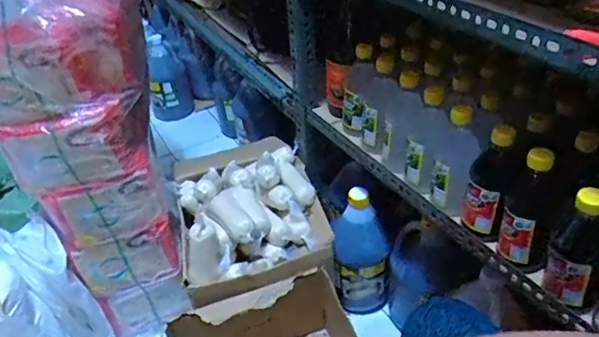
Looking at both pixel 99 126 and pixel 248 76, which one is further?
pixel 248 76

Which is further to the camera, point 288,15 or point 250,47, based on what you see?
point 250,47

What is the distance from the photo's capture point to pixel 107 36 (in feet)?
2.727

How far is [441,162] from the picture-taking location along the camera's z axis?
720 millimetres

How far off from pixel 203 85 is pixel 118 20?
90.8 centimetres

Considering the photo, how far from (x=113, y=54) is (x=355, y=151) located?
45.5cm

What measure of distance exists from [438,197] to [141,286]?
60.9 cm

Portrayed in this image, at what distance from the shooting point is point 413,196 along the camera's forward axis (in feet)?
2.576

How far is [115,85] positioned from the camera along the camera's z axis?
86.5cm

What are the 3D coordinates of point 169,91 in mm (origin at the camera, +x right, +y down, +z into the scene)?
(-446, -266, 1726)

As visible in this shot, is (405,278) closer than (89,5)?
No

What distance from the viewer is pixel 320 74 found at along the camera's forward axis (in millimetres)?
992

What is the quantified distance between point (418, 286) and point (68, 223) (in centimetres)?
64.8

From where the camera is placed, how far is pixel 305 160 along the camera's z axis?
1111 millimetres

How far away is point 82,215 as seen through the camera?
0.898 m

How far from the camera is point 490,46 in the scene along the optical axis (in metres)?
0.555

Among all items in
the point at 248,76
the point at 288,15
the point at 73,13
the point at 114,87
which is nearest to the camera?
the point at 73,13

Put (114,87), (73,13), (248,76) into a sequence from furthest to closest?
(248,76), (114,87), (73,13)

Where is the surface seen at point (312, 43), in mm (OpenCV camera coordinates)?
(24, -240, 957)

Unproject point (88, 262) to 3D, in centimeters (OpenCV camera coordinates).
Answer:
(-40.1, 17.9, 95.2)

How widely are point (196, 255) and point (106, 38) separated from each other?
1.342 ft

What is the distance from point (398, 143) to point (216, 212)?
36.2cm

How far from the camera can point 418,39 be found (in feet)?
2.515
